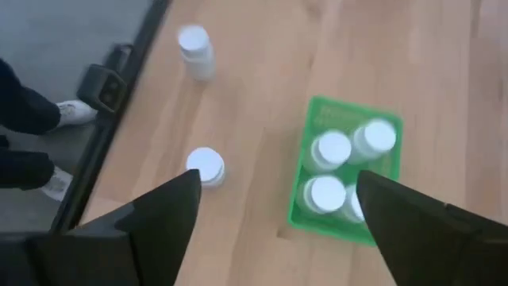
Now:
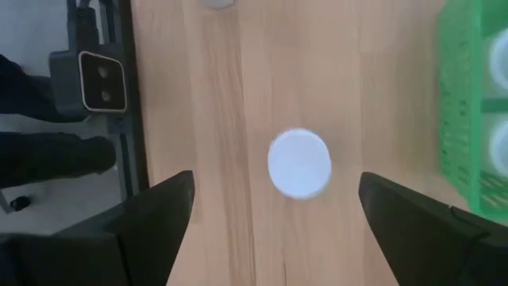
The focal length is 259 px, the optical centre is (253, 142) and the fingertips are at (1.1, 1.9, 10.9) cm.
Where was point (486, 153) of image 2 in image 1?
[302, 193]
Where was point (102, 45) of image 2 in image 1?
[120, 72]
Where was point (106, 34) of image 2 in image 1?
[125, 68]
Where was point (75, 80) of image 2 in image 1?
[99, 82]
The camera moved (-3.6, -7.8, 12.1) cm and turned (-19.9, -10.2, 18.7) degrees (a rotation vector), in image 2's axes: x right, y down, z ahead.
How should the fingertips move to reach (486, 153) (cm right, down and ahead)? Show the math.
Same point in image 1: (302, 193)
Lens distortion: small
With the camera's turn undone = (302, 193) rotated by (19.9, 10.2, -18.7) degrees = (352, 76)
Parallax in x = 352 - 486 = -134 px
Pixels from centre = 352 - 253 = 99 px
Depth = (focal length * move right - pixels from centre * move ahead) / parallax = (259 * (-3.6) - 99 * 12.1) / (-134) = (-932.4 - 1197.9) / (-134) = -2130.3 / (-134) = 15.9 cm
Right of the camera ≈ 14.5 cm
Down from the camera ≈ 0.7 cm
From the fingertips = (right, down, depth) - fingertips = (14.5, 0.7, 15.9) - (1.1, 1.9, 10.9) = (13.4, -1.2, 5.0) cm
Is that point where the fingertips would close? no
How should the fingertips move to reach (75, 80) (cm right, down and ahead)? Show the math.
Same point in image 1: (99, 82)
Lens distortion: small
With the camera's turn undone = (99, 82) rotated by (19.9, 10.2, -18.7) degrees = (117, 38)
Parallax in x = 117 - 75 = 42 px
Pixels from centre = 117 - 253 = -136 px
Depth = (focal length * move right - pixels from centre * move ahead) / parallax = (259 * (-3.6) - (-136) * 12.1) / 42 = (-932.4 - (-1645.6)) / 42 = 713.2 / 42 = 17.0 cm
Right of the camera ≈ -11.9 cm
Down from the camera ≈ -4.1 cm
From the fingertips = (right, down, depth) - fingertips = (-11.9, -4.1, 17.0) - (1.1, 1.9, 10.9) = (-13.0, -6.0, 6.1) cm
Is that point where the fingertips would close? no
